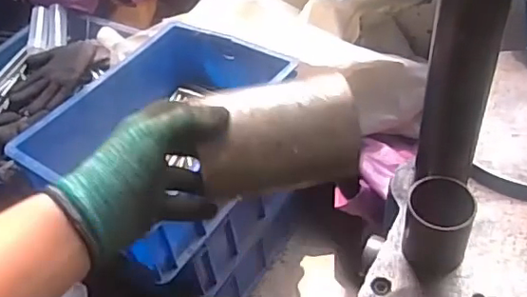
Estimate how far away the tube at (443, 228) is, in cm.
61.1
